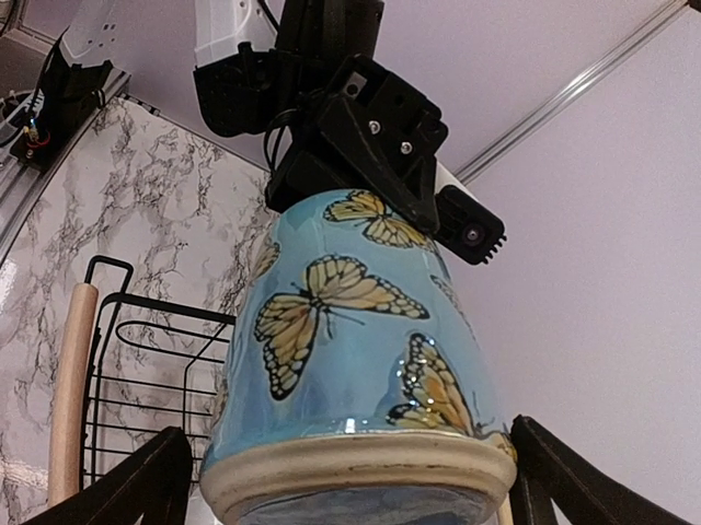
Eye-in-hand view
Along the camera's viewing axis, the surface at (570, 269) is 574 mm out.
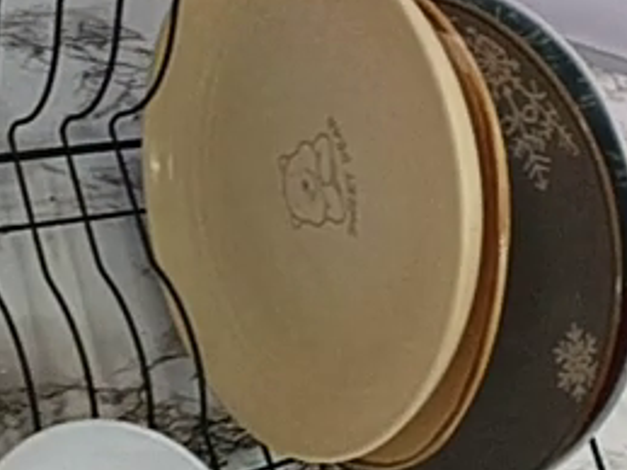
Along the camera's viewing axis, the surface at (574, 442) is 280 mm out.
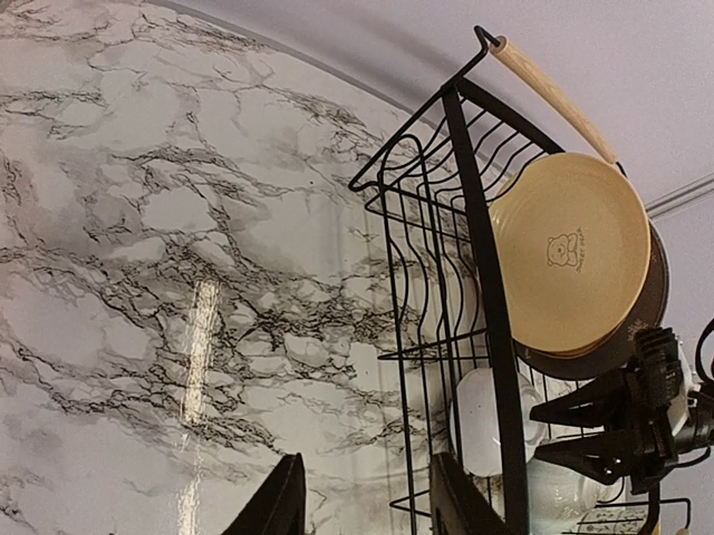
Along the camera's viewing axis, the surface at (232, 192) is 292 mm out.
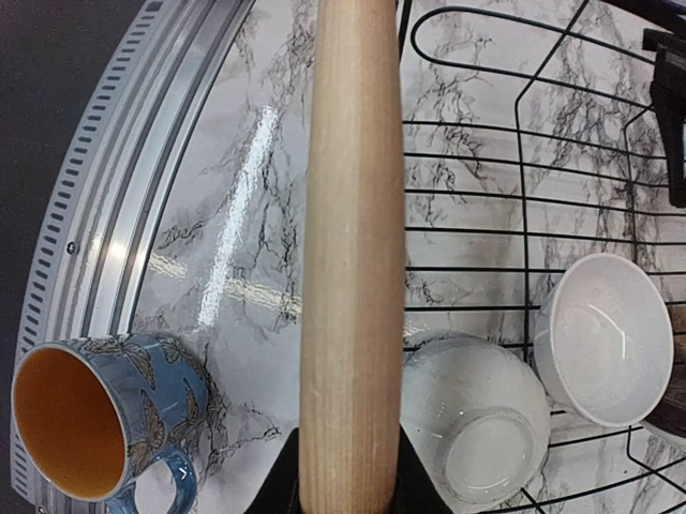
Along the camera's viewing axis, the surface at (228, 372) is 250 mm out.
